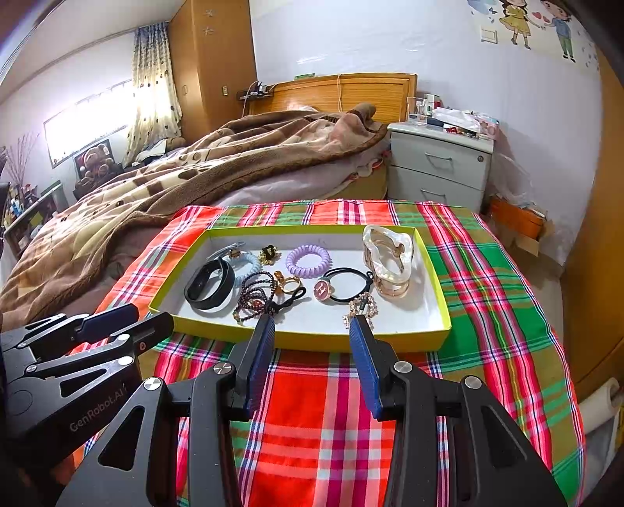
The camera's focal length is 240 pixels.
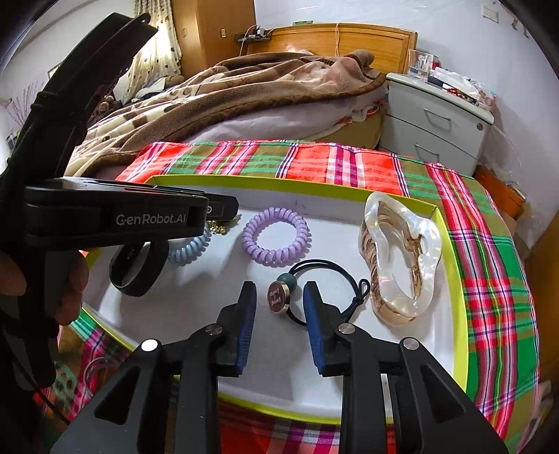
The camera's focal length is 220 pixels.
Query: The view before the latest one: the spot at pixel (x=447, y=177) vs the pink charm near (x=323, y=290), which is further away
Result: spot at pixel (x=447, y=177)
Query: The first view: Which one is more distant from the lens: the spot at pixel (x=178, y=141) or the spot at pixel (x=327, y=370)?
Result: spot at pixel (x=178, y=141)
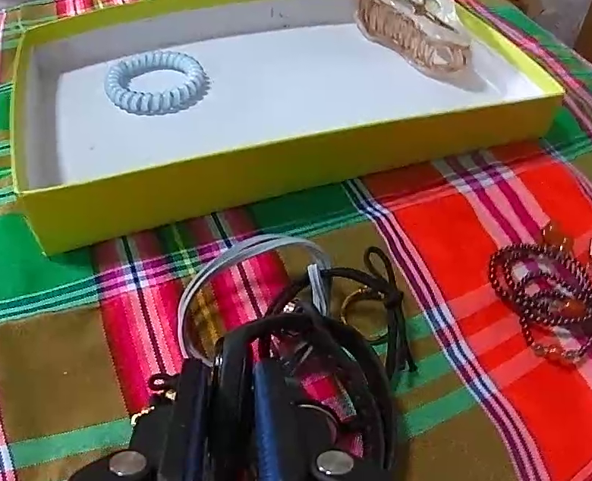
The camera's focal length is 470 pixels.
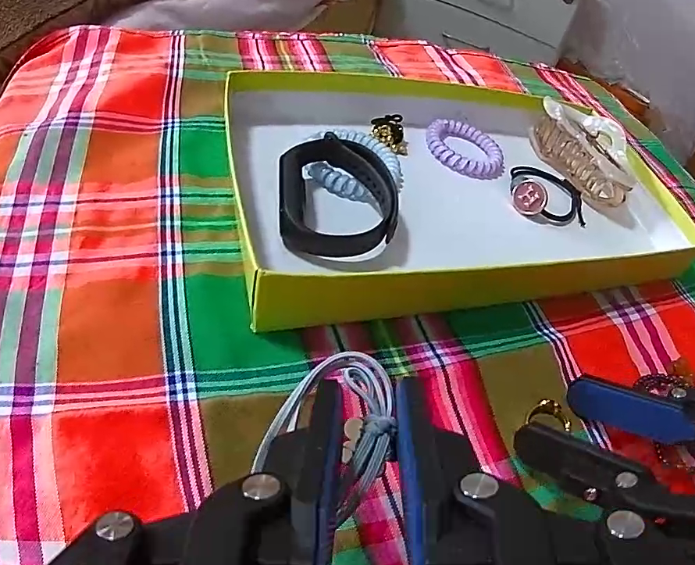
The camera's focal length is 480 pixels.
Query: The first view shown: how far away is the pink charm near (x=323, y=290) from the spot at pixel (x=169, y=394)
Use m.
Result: 0.178
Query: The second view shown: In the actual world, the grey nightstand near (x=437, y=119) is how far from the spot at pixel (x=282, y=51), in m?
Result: 1.283
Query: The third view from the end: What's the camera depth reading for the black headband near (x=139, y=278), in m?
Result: 0.126
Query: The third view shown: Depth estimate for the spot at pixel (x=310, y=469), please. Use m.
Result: 0.075
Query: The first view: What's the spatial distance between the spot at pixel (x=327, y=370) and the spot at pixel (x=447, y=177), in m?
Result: 0.812
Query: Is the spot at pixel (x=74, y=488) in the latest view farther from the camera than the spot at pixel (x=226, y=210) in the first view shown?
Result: No
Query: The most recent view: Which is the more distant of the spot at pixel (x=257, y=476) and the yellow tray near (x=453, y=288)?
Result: yellow tray near (x=453, y=288)
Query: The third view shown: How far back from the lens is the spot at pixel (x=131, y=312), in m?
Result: 0.150
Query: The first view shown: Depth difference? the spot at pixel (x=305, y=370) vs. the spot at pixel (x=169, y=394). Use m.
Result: 0.114
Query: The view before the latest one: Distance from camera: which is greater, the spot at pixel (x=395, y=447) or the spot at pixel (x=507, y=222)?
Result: spot at pixel (x=507, y=222)
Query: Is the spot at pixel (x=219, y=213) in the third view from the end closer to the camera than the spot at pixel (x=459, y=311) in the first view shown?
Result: Yes
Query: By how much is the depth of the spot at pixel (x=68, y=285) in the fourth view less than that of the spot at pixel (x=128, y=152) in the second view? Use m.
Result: 0.193
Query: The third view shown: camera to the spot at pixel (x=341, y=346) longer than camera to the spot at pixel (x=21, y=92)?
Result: No
